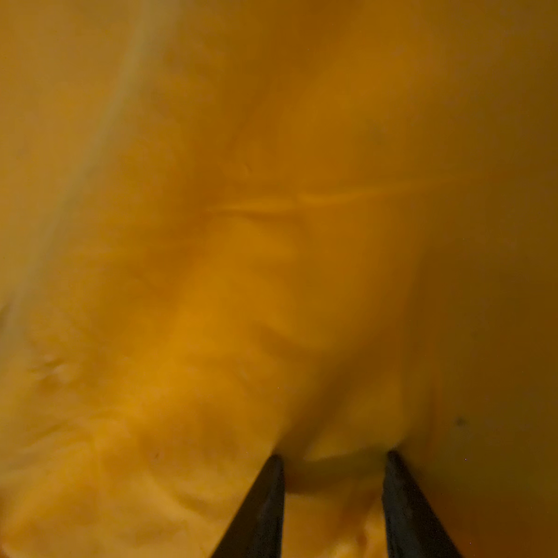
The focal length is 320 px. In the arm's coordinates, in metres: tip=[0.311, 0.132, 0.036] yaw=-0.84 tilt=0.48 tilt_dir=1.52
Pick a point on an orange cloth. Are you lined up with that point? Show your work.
Orange cloth: at (332, 149)
Where the gripper would land: (326, 461)
Offset right in the image ≈ 0.002 m
Offset up in the image ≈ 0.086 m
Image right, in the arm's axes = (cos(yaw), sin(yaw)) = (cos(-0.84), sin(-0.84)) = (0.667, -0.745)
Image up, in the arm's axes = (-sin(yaw), cos(yaw)) = (0.745, 0.667)
Move = offset right × image right + offset up × image up = 0.002 × (0.667, -0.745) + 0.086 × (0.745, 0.667) = (0.065, 0.056) m
Target = tip + move = (0.311, 0.132) + (0.065, 0.056) = (0.376, 0.188) m
Distance to move = √(0.065² + 0.056²) = 0.086 m
Lined up (within 0.02 m)? 0.086 ≥ 0.02, so no
